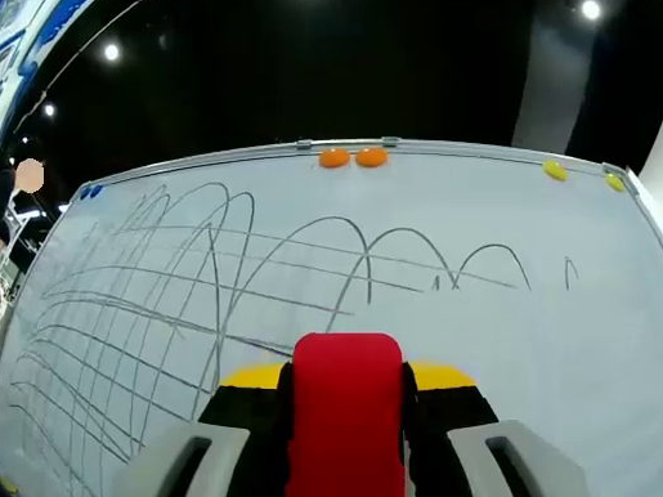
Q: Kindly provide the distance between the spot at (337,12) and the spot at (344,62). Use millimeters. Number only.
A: 259
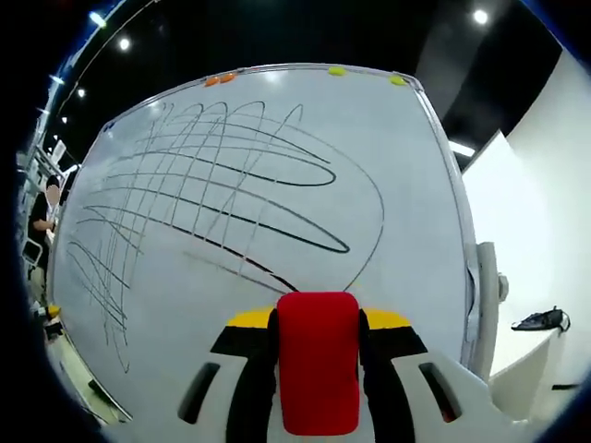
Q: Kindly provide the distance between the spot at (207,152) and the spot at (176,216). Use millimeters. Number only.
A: 81
